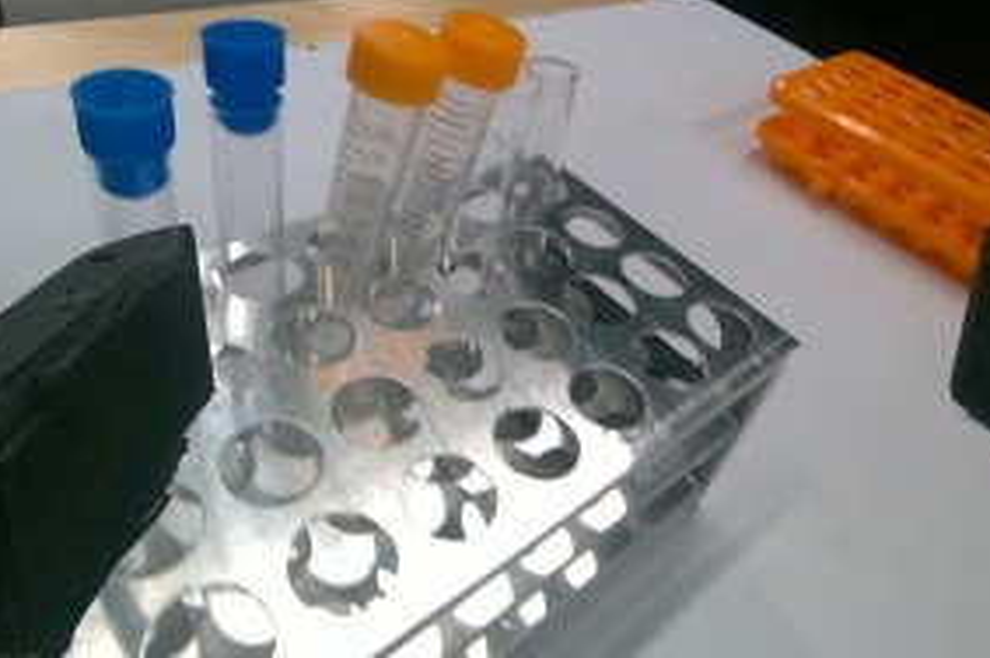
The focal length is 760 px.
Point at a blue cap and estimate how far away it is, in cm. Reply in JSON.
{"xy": [120, 96], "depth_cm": 12.6}
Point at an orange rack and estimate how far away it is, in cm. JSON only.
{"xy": [914, 159], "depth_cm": 38.3}
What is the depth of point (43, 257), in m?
0.261
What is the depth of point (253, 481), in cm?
13.5
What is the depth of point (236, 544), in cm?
12.6
